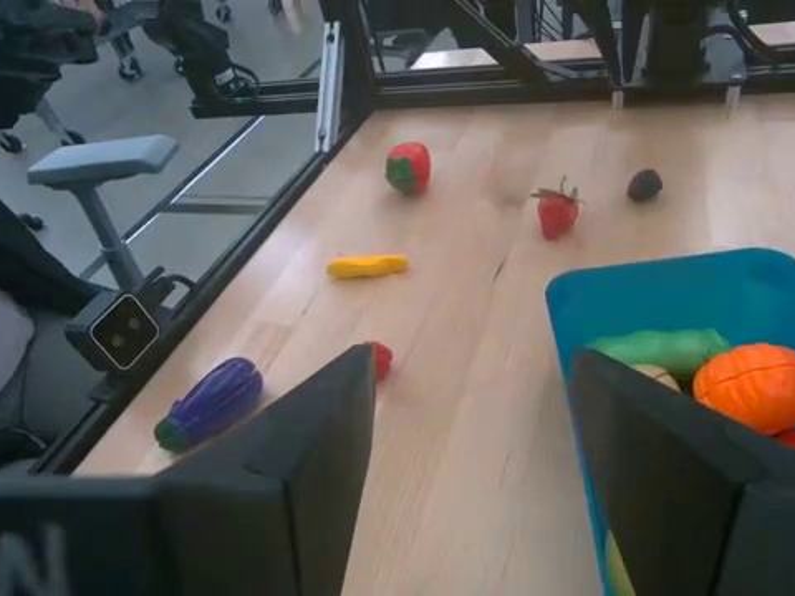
If this shot were displayed mirrored, like a selfie preview, is the orange pumpkin at (752, 383) on the right or left of the small red tomato at (408, 173)?
A) left
B) right
A
If the photo were rotated 180 degrees, which side would the orange pumpkin at (752, 383) end up on, right or left?
A) right
B) left
B
Sorting by position in the frame with the highest in the image listed first, which of the orange pumpkin at (752, 383) or the small red tomato at (408, 173) comes first?
A) the small red tomato
B) the orange pumpkin
A
Were the photo printed and hung upside down on a wall, which of the orange pumpkin at (752, 383) or the small red tomato at (408, 173) would be seen nearer the floor?
A) the orange pumpkin
B) the small red tomato
B
